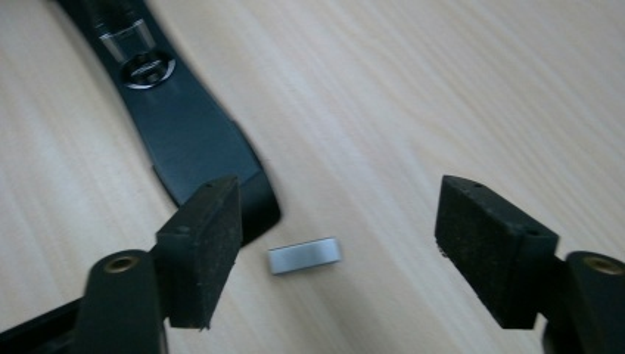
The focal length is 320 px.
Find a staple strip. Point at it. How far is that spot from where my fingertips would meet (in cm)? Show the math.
Where the fingertips would meet: pixel (337, 195), depth ~ 11.2 cm
Staple strip: pixel (305, 255), depth ~ 16.0 cm
Ahead = object depth - fingertip depth = 16.0 - 11.2 = 4.8 cm
Right of the fingertips ~ -1.2 cm
Down from the fingertips ~ 3.3 cm
Total distance = sqrt(ahead**2 + right**2 + down**2) = sqrt(4.8**2 + (-1.2)**2 + 3.3**2) = 5.9 cm
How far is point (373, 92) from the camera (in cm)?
20.4
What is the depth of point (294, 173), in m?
0.184
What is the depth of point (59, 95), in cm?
18.2
